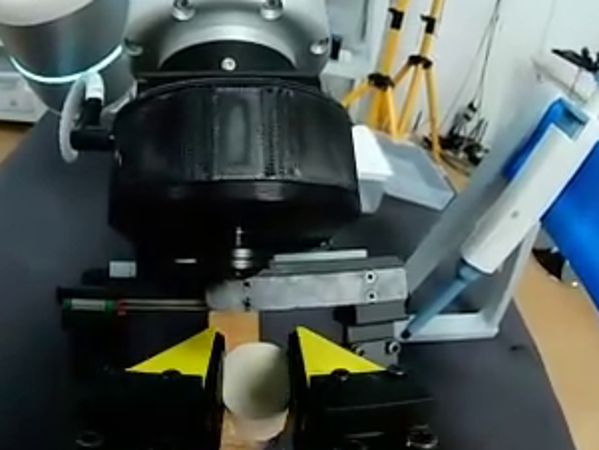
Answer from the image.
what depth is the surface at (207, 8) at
Approximately 14.1 centimetres.

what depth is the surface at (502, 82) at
Approximately 241.7 centimetres.

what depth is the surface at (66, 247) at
Approximately 40.8 centimetres.

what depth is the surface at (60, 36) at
Approximately 19.5 centimetres.

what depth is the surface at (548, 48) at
Approximately 226.4 centimetres.

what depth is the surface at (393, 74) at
Approximately 226.1 centimetres.

